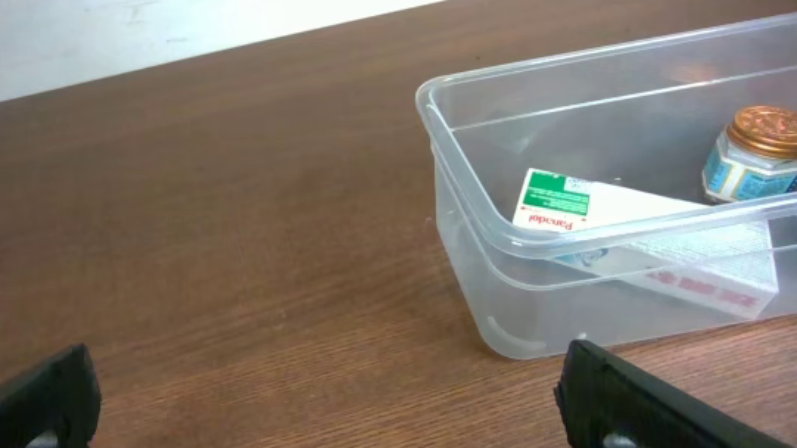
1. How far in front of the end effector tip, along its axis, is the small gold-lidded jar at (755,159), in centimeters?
17.8 cm.
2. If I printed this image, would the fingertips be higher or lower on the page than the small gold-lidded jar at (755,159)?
Lower.
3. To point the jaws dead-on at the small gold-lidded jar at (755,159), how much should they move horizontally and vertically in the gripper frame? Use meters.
Right 0.237 m / down 0.024 m.
